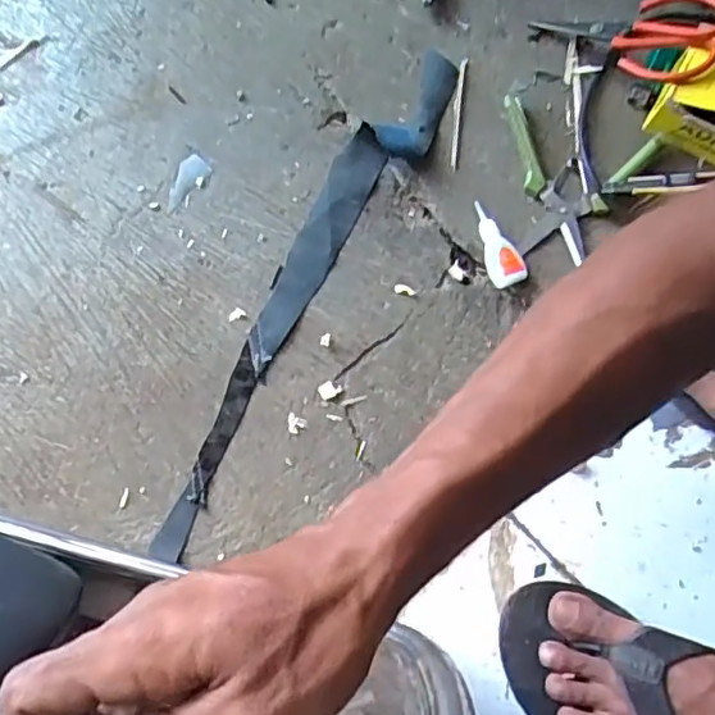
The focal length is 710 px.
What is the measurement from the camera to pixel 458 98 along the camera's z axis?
0.67 meters

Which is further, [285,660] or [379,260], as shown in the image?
[379,260]

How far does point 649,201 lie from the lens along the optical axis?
2.100 feet

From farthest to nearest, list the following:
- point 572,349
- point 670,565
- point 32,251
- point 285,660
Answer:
point 32,251, point 670,565, point 572,349, point 285,660

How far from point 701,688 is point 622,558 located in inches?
4.21

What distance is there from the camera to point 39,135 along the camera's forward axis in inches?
25.90

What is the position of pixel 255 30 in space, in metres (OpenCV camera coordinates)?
(-0.096, -0.308, 0.669)

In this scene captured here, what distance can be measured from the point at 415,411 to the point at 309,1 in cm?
40.4

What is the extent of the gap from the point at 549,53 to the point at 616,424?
1.625 feet

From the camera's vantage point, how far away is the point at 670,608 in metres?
0.56

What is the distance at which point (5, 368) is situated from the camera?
0.61m

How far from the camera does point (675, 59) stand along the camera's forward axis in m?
0.66

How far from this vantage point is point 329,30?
67.9 cm

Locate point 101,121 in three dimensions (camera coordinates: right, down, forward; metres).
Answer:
(-0.237, -0.219, 0.659)

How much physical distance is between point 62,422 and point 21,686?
40.7 cm

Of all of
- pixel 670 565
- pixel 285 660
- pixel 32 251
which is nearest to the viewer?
pixel 285 660

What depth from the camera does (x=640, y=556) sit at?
569 mm

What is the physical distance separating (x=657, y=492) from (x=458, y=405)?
0.36m

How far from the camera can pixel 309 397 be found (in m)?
0.61

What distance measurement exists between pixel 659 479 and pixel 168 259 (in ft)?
1.51

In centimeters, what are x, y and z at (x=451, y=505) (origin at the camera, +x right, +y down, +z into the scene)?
(3.5, 5.6, 26.7)

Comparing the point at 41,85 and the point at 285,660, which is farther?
the point at 41,85
